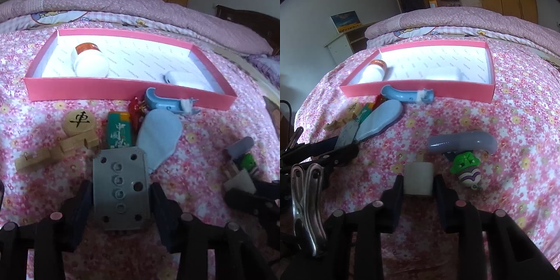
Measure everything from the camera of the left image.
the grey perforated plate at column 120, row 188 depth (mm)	109
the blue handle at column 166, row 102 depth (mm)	182
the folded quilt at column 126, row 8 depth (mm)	582
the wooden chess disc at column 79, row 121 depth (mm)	141
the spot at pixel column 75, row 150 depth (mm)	133
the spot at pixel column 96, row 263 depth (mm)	88
